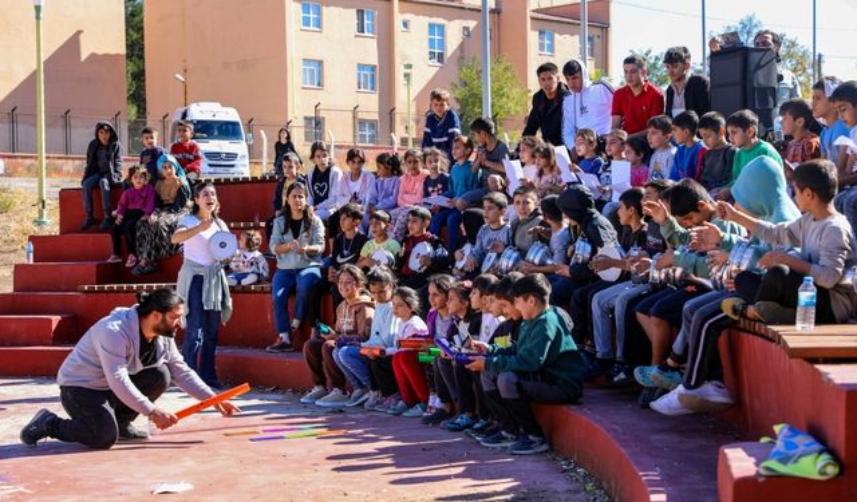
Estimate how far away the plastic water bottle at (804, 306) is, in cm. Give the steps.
Edge pixels: (807, 276), (804, 330)
True size ~ 27.3 cm
Size in the image = sqrt((807 - 804)**2 + (330 - 276)**2) = 54 px
Focal length ~ 1230 px
Distance from the camera = focal length * true size / size in the image = 1230 * 27.3 / 54 = 621.8 cm
